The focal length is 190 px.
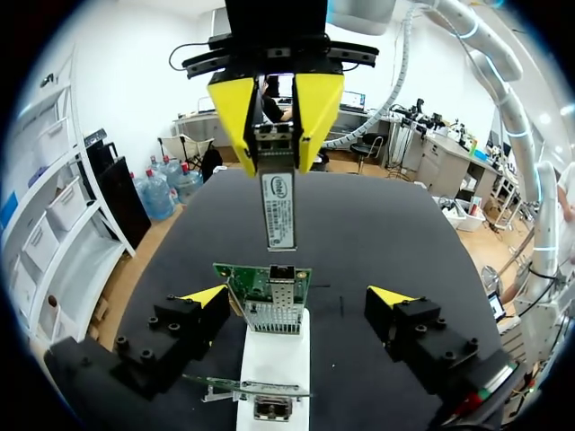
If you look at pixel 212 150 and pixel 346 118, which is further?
pixel 346 118

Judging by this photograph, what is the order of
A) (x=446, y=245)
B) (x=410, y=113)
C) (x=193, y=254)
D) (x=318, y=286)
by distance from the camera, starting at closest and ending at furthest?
(x=318, y=286)
(x=193, y=254)
(x=446, y=245)
(x=410, y=113)

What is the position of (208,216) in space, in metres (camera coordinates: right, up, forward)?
(-0.191, 0.006, 0.382)

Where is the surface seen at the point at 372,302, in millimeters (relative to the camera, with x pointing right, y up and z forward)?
(43, -47, 95)

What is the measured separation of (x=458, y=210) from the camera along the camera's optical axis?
141.5cm

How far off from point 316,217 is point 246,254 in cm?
16.3

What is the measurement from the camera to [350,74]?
1.970 m

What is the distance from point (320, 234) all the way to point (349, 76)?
2.693 m

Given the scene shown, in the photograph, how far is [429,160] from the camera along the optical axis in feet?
4.938

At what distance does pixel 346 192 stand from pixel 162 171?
1737 mm

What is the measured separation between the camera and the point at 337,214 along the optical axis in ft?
1.317

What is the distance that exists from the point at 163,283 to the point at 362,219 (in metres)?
0.408

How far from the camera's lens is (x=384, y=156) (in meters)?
2.309

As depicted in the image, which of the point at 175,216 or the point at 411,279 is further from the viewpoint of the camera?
the point at 175,216

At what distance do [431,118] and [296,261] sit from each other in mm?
2097

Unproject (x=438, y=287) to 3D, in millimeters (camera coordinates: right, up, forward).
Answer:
(259, -124, 255)

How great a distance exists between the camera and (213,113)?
1.922 metres

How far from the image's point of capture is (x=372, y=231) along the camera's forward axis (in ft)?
1.196

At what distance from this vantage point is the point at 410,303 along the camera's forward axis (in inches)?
2.79

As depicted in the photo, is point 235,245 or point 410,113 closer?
point 235,245

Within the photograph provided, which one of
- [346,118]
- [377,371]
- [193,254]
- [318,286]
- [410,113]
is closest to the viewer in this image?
[377,371]

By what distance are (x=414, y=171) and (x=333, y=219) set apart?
6.626 feet

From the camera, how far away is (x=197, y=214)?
38.8cm
